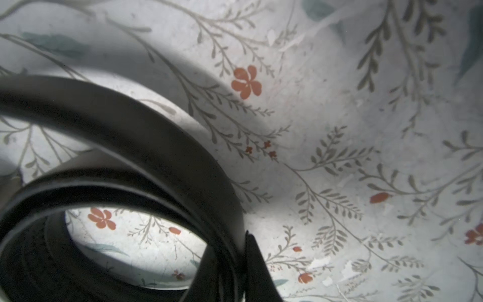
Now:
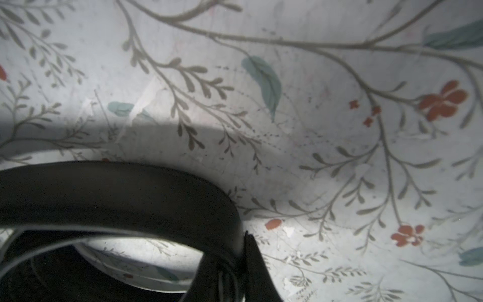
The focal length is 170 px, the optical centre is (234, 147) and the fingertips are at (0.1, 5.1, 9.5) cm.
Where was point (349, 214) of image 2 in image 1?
[449, 203]
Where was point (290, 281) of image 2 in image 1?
[352, 265]
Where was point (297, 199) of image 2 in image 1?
[417, 175]
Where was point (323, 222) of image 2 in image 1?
[423, 206]
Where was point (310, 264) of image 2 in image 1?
[382, 249]
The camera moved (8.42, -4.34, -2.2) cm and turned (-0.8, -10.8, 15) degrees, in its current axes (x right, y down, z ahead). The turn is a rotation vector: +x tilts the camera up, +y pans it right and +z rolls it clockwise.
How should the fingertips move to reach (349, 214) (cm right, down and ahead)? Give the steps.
Match in image 1: (449, 203)
Lens distortion: small
With the camera's turn undone = (449, 203) rotated by (0.8, 10.8, -15) degrees = (570, 137)
Shift in x = 570 - 349 = 221 px
Pixels from centre = 570 - 234 = 336 px
Depth = (focal length * move right - pixels from centre * move ahead) / shift = (170 * 8.42 - 336 * (-2.2)) / 221 = (1431.4 - (-739.2)) / 221 = 2170.6 / 221 = 9.8 cm
Right of the camera: about 6.7 cm
Down from the camera: about 3.6 cm
From the fingertips = (right, down, depth) - fingertips = (6.7, 3.6, 9.8) - (0.1, 5.1, 9.5) = (6.6, -1.5, 0.3) cm
Would the fingertips close on that exact spot? no
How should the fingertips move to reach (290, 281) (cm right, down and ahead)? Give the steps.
Match in image 1: (352, 265)
Lens distortion: small
With the camera's turn undone = (352, 265) rotated by (0.8, 10.8, -15) degrees = (439, 238)
Shift in x = 439 - 290 = 149 px
Pixels from centre = 439 - 234 = 205 px
Depth = (focal length * move right - pixels from centre * move ahead) / shift = (170 * 8.42 - 205 * (-2.2)) / 149 = (1431.4 - (-451)) / 149 = 1882.4 / 149 = 12.6 cm
Right of the camera: about 4.2 cm
Down from the camera: about 9.3 cm
From the fingertips = (right, down, depth) - fingertips = (4.2, 9.3, 12.6) - (0.1, 5.1, 9.5) = (4.1, 4.2, 3.1) cm
Would the fingertips close on that exact spot? no
